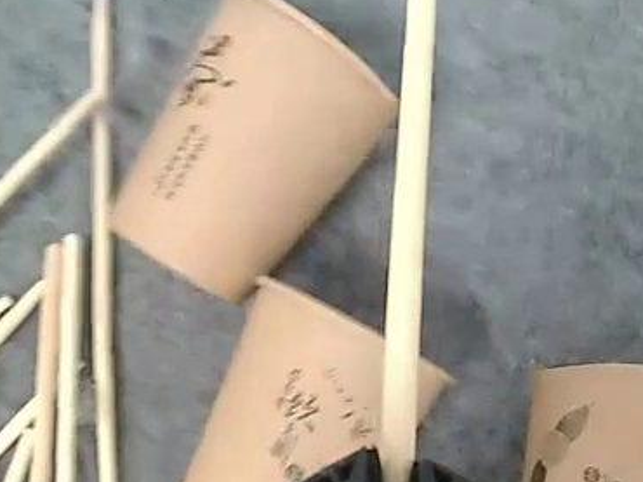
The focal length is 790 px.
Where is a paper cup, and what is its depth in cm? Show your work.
Position in the image: (275, 112)
Opposite edges: (172, 268), (320, 28)
Span in the image = sqrt((320 - 172)^2 + (268 - 28)^2) = 282 px
True span ≈ 8.6 cm
Distance = focal length * true span / span in the image = 790 * 8.6 / 282 = 24.1 cm
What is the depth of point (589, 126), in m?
0.322
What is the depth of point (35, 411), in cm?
28.1
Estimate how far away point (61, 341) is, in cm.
28.1
